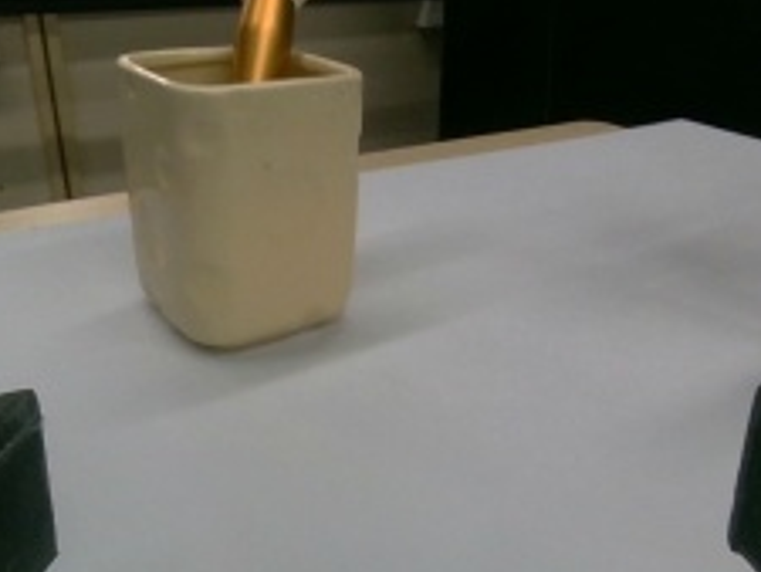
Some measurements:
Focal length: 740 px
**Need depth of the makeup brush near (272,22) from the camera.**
12.0 in.

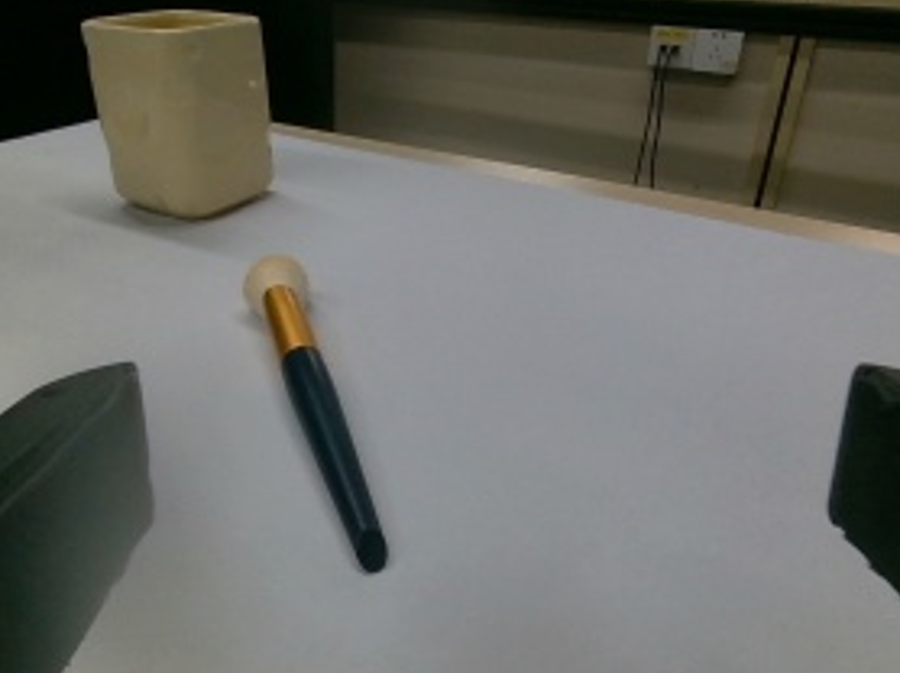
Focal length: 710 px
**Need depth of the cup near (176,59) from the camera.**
14.8 in.

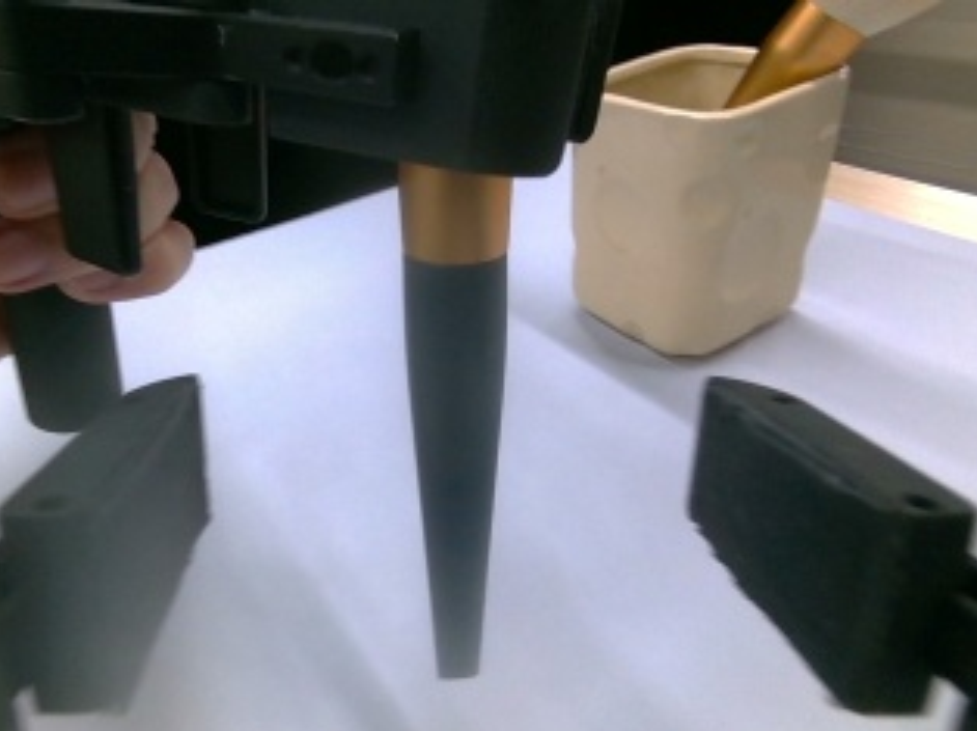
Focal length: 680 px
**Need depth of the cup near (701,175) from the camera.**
9.5 in.

